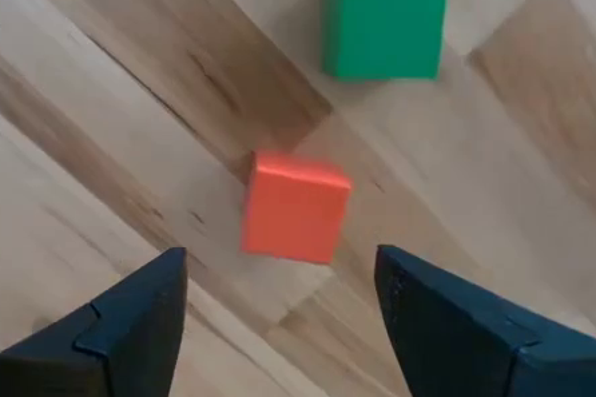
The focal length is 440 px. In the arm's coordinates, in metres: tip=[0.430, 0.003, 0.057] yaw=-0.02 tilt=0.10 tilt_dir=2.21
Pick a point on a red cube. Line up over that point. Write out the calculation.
Red cube: pixel (295, 209)
Where the gripper would land: (282, 219)
Offset right in the image ≈ 0.005 m
Offset up in the image ≈ 0.003 m
Image right, in the arm's axes = (cos(yaw), sin(yaw)) = (cos(-0.02), sin(-0.02)) = (1.000, -0.020)
Image up, in the arm's axes = (-sin(yaw), cos(yaw)) = (0.020, 1.000)
Move = offset right * image right + offset up * image up = 0.005 * (1.000, -0.020) + 0.003 * (0.020, 1.000) = (0.005, 0.003) m
New position = tip + move = (0.430, 0.003) + (0.005, 0.003) = (0.435, 0.006) m
Length of the move = sqrt(0.005^2 + 0.003^2) = 0.006 m
Lined up already (within 0.02 m)? 0.006 < 0.02, so yes
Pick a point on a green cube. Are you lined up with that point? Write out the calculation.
Green cube: pixel (385, 24)
Where the gripper would land: (282, 219)
Offset right in the image ≈ 0.028 m
Offset up in the image ≈ 0.059 m
Image right, in the arm's axes = (cos(yaw), sin(yaw)) = (cos(-0.02), sin(-0.02)) = (1.000, -0.020)
Image up, in the arm's axes = (-sin(yaw), cos(yaw)) = (0.020, 1.000)
Move = offset right * image right + offset up * image up = 0.028 * (1.000, -0.020) + 0.059 * (0.020, 1.000) = (0.029, 0.058) m
New position = tip + move = (0.430, 0.003) + (0.029, 0.058) = (0.459, 0.061) m
Length of the move = sqrt(0.029^2 + 0.058^2) = 0.065 m
Lined up (within 0.02 m)? 0.065 >= 0.02, so no
